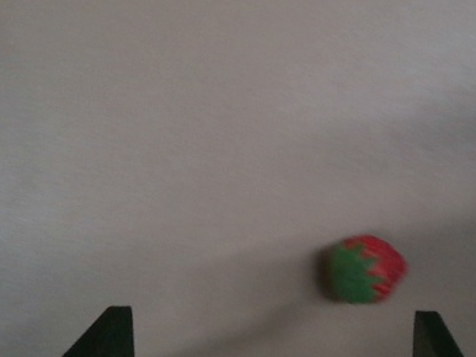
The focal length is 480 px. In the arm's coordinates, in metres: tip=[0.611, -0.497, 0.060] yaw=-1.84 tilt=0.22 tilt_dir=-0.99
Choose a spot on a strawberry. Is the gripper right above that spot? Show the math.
Strawberry: pixel (364, 265)
Spot straight below the gripper: (263, 298)
Gap right in the image ≈ 0.044 m
Gap up in the image ≈ 0.016 m
Image right, in the arm's axes = (cos(yaw), sin(yaw)) = (cos(-1.84), sin(-1.84)) = (-0.266, -0.964)
Image up, in the arm's axes = (-sin(yaw), cos(yaw)) = (0.964, -0.266)
Move = gap right × image right + gap up × image up = 0.044 × (-0.266, -0.964) + 0.016 × (0.964, -0.266) = (0.004, -0.047) m
Goal = tip + move = (0.611, -0.497) + (0.004, -0.047) = (0.615, -0.544) m
Distance to move = √(0.004² + (-0.047)²) = 0.047 m
Lined up (within 0.02 m)? 0.047 ≥ 0.02, so no
